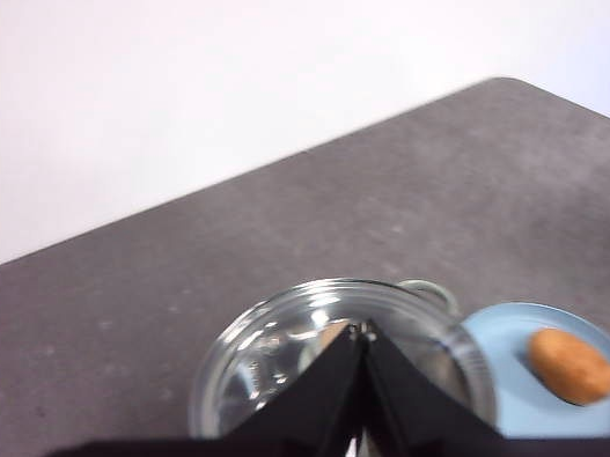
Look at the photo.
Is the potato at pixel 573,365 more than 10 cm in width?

nope

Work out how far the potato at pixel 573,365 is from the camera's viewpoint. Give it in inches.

approximately 21.0 in

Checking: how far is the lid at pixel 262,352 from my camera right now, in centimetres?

approximately 46.7 cm

